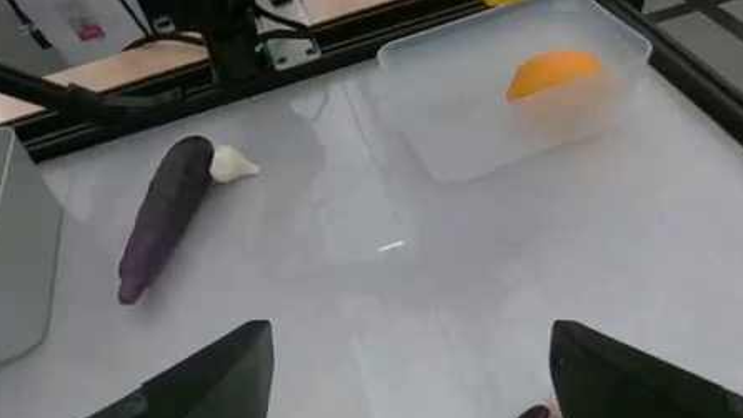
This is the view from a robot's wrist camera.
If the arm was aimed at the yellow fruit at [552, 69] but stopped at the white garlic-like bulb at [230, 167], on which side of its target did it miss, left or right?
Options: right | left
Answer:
left
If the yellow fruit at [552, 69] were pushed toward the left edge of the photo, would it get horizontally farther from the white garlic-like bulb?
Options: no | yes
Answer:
no
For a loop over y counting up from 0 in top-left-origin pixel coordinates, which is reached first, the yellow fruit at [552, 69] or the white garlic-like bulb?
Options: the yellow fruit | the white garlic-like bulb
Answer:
the yellow fruit
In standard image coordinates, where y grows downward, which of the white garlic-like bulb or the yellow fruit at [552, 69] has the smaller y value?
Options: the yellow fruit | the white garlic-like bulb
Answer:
the yellow fruit
